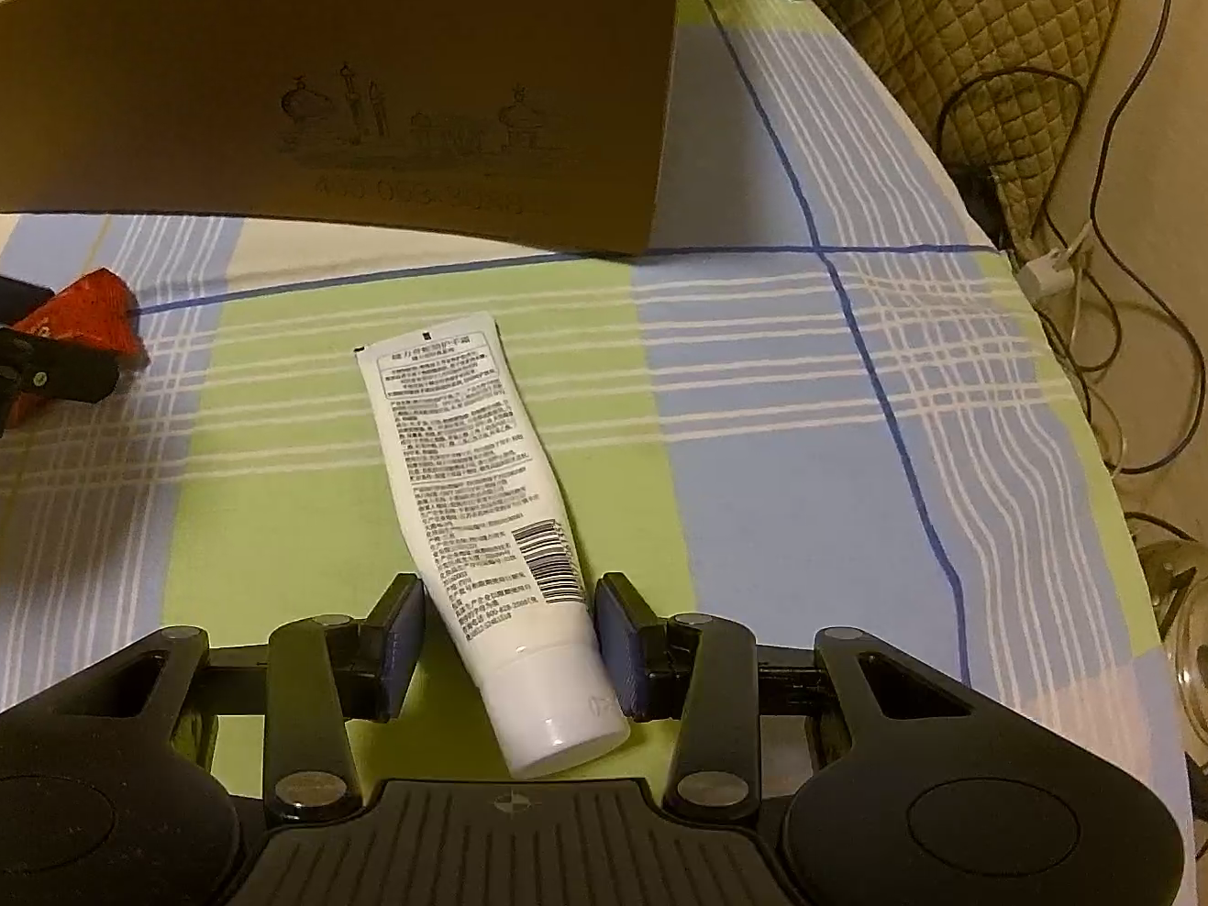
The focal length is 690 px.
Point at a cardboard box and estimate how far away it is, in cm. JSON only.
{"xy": [330, 96], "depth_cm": 19.2}
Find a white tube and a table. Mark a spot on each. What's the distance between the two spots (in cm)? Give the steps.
White tube: at (486, 491), depth ≈ 16.1 cm
Table: at (743, 390), depth ≈ 20.1 cm
Gap across the image ≈ 8.1 cm
Depth gap = 20.1 − 16.1 = 4.0 cm
Straight-line distance = √(gap across the image² + depth gap²) = √(8.1² + 4.0²) = 9.0 cm
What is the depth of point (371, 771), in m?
0.150
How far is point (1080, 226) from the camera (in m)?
0.567
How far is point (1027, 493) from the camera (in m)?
0.173
